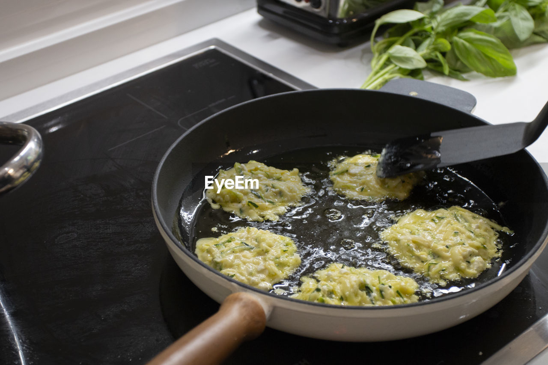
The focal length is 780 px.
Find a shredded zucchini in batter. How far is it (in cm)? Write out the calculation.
Pixel: (444, 243)
Opposite edges: (381, 238), (500, 245)
Size in pixels = √((500 - 381)² + (245 - 238)²) = 119 px
Real size ≈ 8.8 cm
Depth = focal length × real size / size in pixels = 780 × 8.8 / 119 = 57.7 cm
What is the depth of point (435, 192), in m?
0.642
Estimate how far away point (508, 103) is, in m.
0.760
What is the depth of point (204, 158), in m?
0.667
